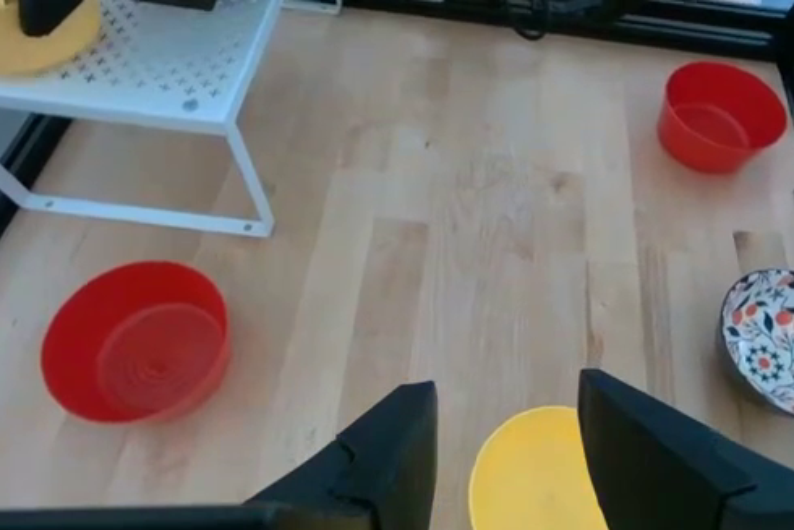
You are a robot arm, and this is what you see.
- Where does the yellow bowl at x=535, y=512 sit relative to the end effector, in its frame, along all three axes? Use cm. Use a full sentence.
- Your fingertips get to the yellow bowl at x=535, y=512 if you move the hand 4.4 cm to the right, 20.2 cm down and 18.7 cm forward.
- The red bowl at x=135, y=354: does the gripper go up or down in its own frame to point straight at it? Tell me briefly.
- Go down.
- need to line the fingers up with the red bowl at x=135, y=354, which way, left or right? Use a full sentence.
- To bring the tool in line with the red bowl at x=135, y=354, nudge it left.
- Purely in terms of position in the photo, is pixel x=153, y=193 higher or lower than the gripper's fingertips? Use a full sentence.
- Pixel x=153, y=193 is higher in the photo.
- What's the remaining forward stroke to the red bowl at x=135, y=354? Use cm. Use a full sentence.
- For the fingertips to be even with the red bowl at x=135, y=354, the arm must advance 25.3 cm.
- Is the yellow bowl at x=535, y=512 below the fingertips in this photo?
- Yes.
